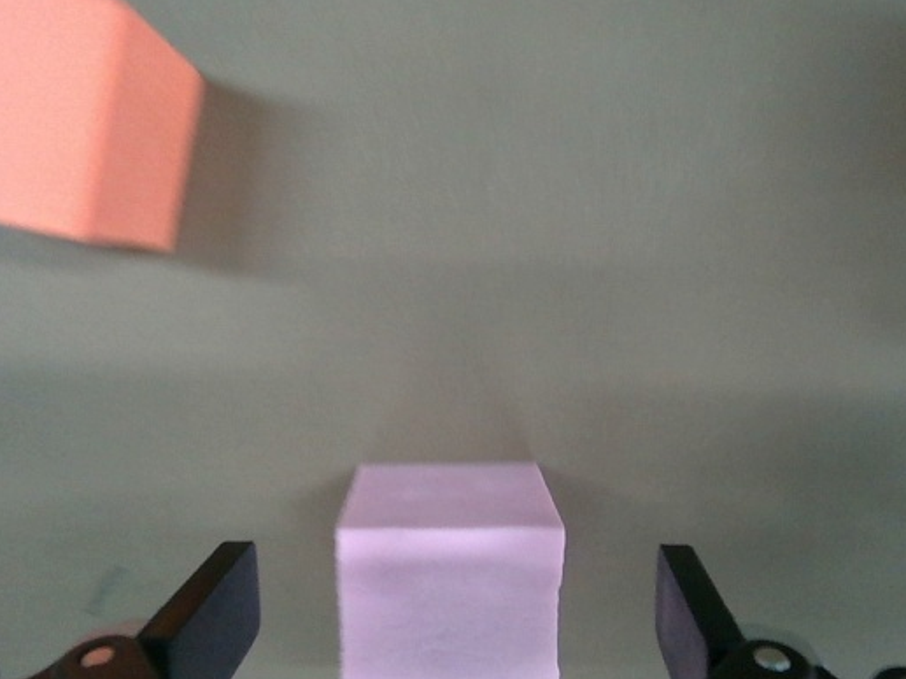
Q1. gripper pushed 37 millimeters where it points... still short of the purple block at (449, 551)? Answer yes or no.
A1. no

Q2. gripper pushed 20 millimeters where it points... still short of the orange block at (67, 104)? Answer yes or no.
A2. no

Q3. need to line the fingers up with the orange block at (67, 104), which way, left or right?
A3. Confirmed: left.

